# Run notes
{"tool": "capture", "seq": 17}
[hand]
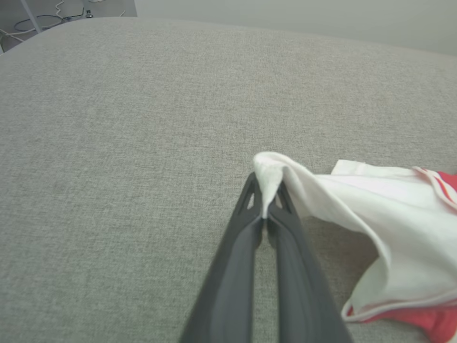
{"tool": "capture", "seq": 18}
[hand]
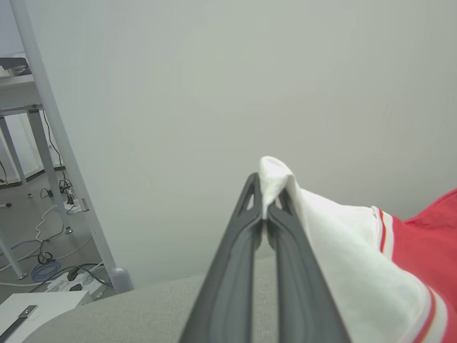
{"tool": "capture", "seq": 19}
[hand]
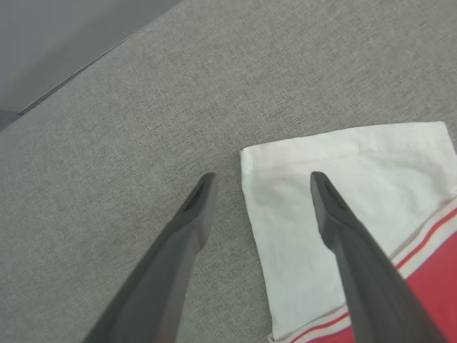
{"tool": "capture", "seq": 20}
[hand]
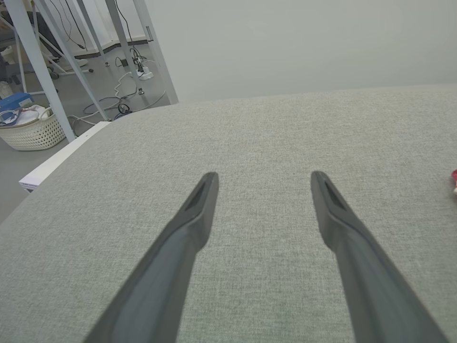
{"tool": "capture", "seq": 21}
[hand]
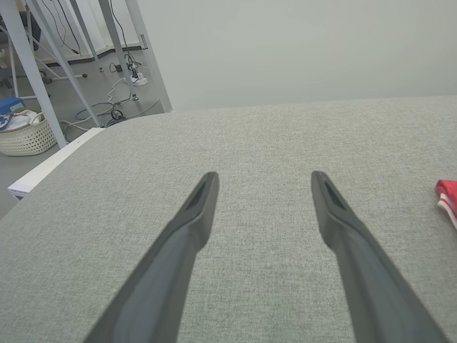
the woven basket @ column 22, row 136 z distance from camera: 1.151 m
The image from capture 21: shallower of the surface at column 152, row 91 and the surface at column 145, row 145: the surface at column 145, row 145
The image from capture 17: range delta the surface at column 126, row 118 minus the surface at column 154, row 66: -0.051 m
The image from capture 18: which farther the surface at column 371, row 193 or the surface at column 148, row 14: the surface at column 371, row 193
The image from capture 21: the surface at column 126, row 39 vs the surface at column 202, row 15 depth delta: 2.020 m
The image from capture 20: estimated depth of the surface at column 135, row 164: 0.303 m
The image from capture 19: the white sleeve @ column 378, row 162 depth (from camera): 0.135 m
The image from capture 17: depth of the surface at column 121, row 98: 0.215 m
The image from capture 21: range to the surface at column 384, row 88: 0.566 m
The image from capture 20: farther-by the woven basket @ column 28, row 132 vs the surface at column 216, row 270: 0.992 m
